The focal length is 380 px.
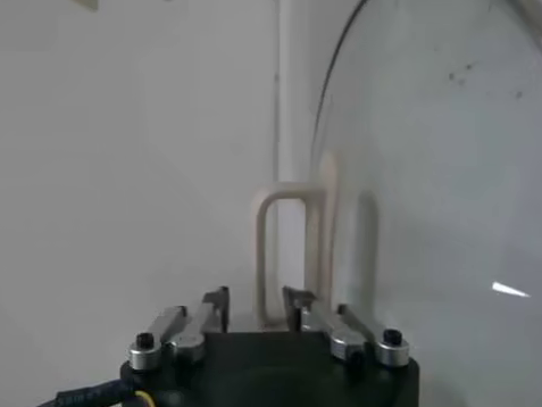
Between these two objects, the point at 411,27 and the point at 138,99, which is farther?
the point at 138,99

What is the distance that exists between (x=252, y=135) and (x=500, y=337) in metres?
0.500

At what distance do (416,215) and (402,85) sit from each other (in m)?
0.077

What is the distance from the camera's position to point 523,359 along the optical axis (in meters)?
0.151

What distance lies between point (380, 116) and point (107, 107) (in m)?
0.467

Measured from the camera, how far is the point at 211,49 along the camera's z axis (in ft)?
1.898

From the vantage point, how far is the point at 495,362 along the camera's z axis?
0.164m

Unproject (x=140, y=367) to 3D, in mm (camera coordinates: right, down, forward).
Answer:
(-52, 65, 143)

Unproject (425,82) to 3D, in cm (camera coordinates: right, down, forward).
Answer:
(8.1, -6.4, 20.8)

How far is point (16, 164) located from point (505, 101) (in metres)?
0.652

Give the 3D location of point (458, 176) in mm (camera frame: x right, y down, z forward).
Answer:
(87, -12, 185)

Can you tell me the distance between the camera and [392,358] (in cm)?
15.4

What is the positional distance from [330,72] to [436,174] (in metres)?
0.187

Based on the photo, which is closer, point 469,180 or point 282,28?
point 469,180

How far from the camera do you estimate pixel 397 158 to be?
0.238 meters

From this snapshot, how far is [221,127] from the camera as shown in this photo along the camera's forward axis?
606 millimetres

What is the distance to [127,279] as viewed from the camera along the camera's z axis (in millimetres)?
639

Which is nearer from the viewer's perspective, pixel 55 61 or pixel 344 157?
pixel 344 157

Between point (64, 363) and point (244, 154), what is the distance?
1.679ft

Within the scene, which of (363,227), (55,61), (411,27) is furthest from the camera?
(55,61)

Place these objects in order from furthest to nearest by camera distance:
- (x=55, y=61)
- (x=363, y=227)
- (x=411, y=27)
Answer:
(x=55, y=61) → (x=363, y=227) → (x=411, y=27)

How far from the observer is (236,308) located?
26.74 inches

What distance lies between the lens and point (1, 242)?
23.29 inches
